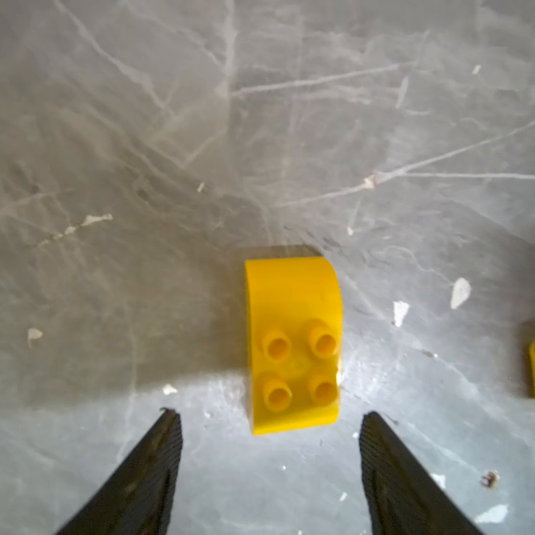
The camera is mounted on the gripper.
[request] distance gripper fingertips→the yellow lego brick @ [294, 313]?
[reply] 3.5 cm.
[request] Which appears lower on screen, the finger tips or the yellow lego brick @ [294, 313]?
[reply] The finger tips.
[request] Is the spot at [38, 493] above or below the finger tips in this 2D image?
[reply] Below.
